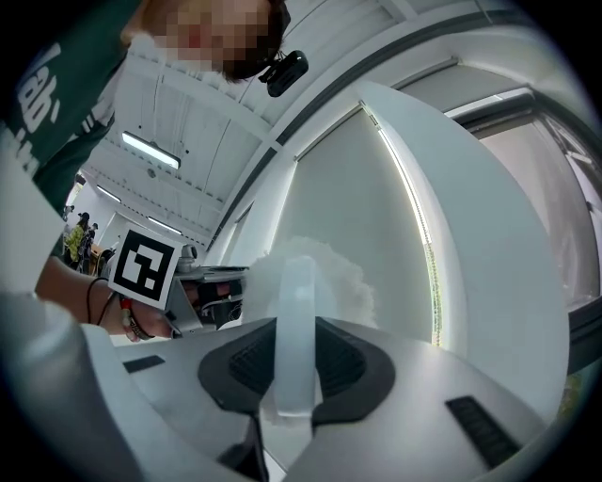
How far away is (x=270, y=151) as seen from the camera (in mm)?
1456

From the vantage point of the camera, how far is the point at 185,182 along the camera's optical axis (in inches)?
80.86

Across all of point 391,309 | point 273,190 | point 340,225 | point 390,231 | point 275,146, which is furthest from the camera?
point 275,146

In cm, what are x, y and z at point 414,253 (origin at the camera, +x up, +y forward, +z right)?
(-2.1, 26.1, 24.5)

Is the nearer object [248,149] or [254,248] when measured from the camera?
[254,248]

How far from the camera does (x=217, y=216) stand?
290.5 cm

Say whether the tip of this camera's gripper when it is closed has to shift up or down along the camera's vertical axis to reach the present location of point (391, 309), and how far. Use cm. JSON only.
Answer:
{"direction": "down", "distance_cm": 8.2}

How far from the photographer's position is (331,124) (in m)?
0.957

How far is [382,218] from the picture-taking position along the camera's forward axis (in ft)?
1.191

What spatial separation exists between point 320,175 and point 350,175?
268 mm

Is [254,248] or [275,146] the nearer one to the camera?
[254,248]

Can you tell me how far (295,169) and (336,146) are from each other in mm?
492

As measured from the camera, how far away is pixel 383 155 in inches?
17.75

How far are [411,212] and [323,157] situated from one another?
2.542ft

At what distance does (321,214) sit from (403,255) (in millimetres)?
394

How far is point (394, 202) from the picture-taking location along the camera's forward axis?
34.9 centimetres

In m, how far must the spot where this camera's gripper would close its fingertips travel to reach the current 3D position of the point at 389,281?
0.269

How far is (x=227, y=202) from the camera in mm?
2264

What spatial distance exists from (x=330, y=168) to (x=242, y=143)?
141.0cm

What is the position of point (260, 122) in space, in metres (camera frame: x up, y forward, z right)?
(1.248, 1.180, -0.422)

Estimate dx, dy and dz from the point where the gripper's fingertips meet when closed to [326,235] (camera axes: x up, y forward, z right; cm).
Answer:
(8.3, 41.4, 10.2)

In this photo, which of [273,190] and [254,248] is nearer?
[254,248]

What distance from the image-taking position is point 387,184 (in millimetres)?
393

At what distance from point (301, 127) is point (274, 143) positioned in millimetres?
362

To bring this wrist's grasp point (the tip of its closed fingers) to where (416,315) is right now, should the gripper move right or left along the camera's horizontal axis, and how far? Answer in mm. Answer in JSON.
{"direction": "right", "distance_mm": 224}

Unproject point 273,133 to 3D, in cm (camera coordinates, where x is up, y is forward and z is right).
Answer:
(109.9, 119.4, -27.6)

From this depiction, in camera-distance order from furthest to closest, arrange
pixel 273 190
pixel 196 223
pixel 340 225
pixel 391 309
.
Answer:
pixel 196 223 > pixel 273 190 > pixel 340 225 > pixel 391 309
